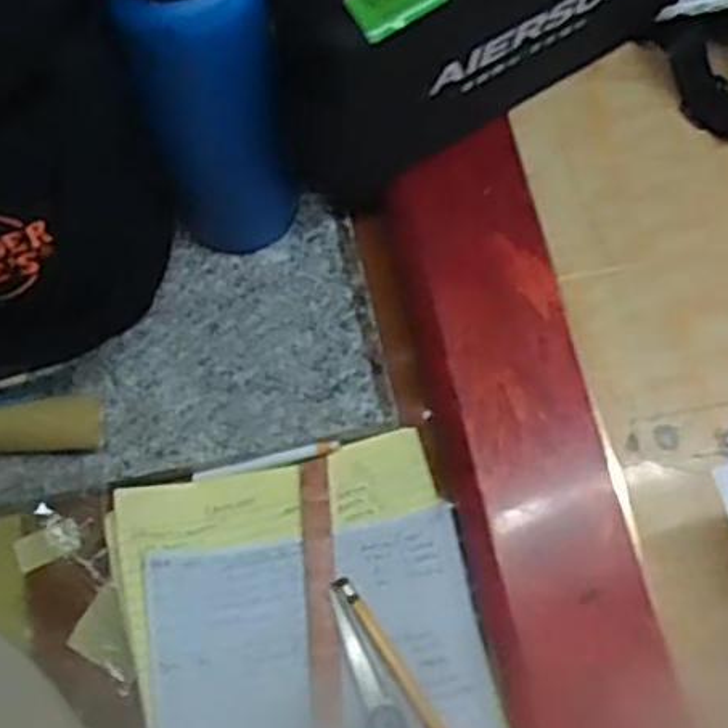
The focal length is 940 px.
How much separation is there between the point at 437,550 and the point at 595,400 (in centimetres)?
14.4

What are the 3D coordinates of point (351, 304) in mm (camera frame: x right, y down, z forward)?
(-9, -43, 677)

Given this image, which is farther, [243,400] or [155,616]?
[243,400]

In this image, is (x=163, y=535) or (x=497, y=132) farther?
(x=497, y=132)

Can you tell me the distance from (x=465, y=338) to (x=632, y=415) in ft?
0.398

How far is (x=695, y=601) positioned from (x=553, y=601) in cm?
8.6

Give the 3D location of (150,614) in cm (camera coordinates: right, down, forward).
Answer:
(-13.2, 15.5, 58.0)

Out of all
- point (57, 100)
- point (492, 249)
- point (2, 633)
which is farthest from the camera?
point (492, 249)

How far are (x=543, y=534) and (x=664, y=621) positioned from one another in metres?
0.088

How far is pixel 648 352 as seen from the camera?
24.79 inches

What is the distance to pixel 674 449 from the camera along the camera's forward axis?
606 millimetres

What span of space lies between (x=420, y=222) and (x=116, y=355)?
23.7 centimetres

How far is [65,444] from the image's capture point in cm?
63.9

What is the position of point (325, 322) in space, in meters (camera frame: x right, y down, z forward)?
(-0.028, -0.030, 0.672)

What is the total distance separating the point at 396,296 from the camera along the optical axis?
697 millimetres

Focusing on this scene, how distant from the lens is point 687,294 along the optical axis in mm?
645

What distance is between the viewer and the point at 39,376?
2.169 ft

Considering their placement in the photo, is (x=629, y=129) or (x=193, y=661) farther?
(x=629, y=129)

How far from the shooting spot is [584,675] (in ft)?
1.832

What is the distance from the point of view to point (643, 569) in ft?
1.919

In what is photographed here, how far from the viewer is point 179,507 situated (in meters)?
0.619

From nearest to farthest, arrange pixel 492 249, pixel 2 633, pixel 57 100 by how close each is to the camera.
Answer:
pixel 57 100
pixel 2 633
pixel 492 249

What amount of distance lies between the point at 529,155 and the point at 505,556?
29.7cm
